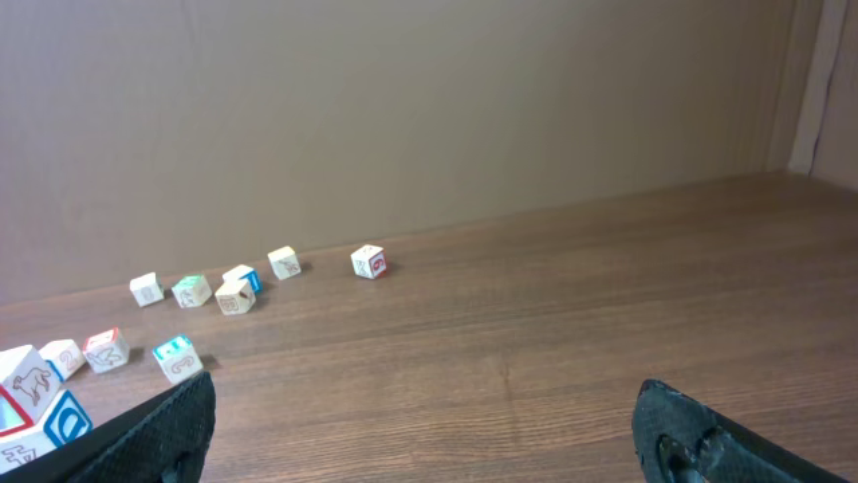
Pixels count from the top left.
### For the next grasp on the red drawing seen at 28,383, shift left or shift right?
Left

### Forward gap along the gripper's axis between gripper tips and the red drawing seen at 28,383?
93 millimeters

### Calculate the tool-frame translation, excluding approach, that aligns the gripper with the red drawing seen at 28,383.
198 millimeters left, 83 millimeters down

